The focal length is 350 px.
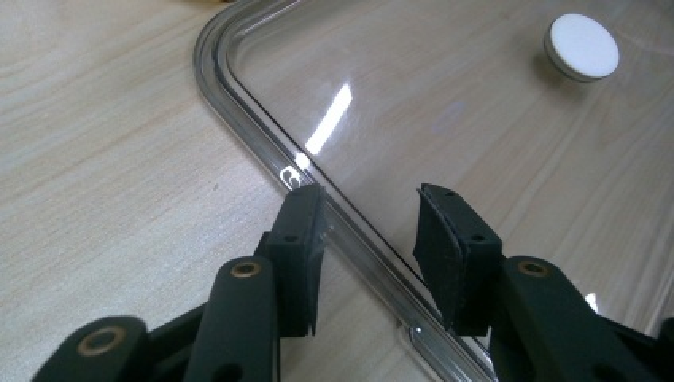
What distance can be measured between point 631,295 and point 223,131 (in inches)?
6.76

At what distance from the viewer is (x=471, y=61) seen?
166 millimetres

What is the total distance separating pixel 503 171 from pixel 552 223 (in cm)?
2.9

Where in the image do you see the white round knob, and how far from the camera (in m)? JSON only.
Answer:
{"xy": [582, 46], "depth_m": 0.169}

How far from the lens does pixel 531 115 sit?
16.3cm

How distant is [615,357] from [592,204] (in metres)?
0.129

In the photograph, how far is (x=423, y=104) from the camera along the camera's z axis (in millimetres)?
148

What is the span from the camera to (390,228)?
0.122 m

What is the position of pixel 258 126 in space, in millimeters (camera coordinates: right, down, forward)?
(-28, -23, 124)

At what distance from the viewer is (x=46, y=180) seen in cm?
10.0

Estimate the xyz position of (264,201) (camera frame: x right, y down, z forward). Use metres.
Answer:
(-0.024, 0.003, 0.114)

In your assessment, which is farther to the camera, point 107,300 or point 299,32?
point 299,32

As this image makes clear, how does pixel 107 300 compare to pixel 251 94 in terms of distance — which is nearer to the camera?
pixel 107 300

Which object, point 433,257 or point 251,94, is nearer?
point 433,257

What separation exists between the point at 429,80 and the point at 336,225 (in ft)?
0.271

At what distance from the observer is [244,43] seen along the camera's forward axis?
13.5cm

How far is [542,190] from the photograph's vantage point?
0.482 ft

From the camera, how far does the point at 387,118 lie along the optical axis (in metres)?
0.140
